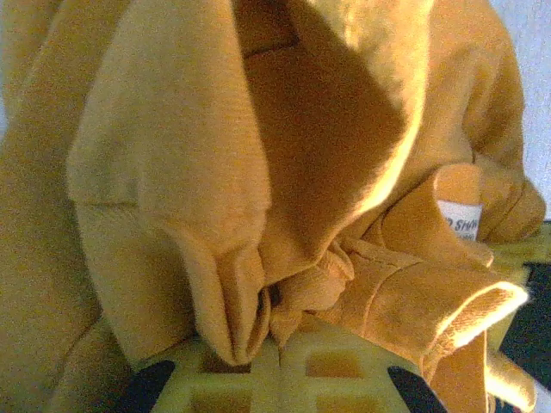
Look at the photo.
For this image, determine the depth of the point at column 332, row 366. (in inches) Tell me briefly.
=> Estimated at 2.8in.
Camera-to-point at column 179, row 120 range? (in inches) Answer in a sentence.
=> It's 2.1in away.
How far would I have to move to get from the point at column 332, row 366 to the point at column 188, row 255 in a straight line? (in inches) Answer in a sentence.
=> They're about 1.6in apart.
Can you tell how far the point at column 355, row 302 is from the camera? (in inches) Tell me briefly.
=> Roughly 3.6in.
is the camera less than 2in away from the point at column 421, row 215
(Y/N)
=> N
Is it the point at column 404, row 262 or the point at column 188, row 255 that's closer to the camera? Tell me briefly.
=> Closer: the point at column 188, row 255
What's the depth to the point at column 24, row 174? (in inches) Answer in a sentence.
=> I'd estimate 2.7in.
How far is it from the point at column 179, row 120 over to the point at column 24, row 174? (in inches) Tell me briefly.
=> Around 1.5in.
